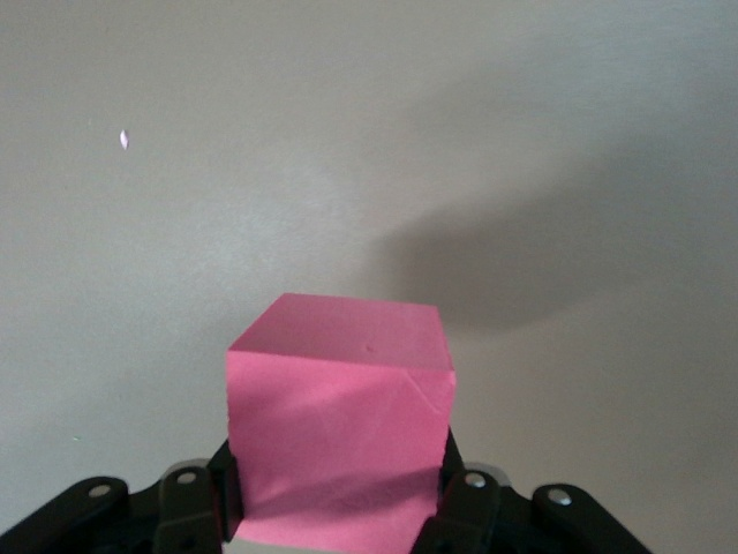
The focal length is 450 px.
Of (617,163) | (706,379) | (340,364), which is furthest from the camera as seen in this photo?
(706,379)

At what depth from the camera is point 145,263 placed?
10.82 inches

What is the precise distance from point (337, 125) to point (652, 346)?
8.82 inches

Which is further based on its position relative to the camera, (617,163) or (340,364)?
(617,163)

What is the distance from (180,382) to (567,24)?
0.308 metres

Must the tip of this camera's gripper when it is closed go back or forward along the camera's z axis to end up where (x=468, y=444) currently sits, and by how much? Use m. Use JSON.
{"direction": "forward", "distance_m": 0.123}

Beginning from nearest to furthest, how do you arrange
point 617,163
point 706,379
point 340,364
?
point 340,364 → point 617,163 → point 706,379

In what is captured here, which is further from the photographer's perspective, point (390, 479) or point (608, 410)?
point (608, 410)

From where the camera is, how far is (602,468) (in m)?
0.284

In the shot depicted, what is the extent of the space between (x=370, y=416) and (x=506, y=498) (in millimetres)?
40

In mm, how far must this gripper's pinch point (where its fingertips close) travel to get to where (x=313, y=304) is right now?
55

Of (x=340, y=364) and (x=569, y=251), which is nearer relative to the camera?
(x=340, y=364)

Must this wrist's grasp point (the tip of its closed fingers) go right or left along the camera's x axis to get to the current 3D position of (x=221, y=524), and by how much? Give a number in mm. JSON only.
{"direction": "left", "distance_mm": 29}

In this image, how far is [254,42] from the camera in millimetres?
240

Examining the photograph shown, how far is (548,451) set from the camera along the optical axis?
0.932ft

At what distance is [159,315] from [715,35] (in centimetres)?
34.4

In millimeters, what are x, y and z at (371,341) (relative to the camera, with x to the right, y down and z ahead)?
(0, 17, 132)

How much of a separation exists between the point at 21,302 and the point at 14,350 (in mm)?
35

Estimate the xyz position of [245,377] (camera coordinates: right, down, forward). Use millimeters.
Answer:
(-33, 25, 117)

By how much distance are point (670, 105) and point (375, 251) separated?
6.84 inches

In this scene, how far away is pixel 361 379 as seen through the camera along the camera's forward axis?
114 millimetres

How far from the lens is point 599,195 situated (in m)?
0.245

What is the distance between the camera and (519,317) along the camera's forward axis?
0.265m

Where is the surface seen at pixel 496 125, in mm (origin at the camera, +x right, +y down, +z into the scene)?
(67, -85, 240)

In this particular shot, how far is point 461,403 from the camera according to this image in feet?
0.921

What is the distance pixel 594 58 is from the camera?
0.229 m

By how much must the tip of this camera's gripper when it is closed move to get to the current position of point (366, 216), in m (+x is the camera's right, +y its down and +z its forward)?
(0.007, -0.100, 0.094)
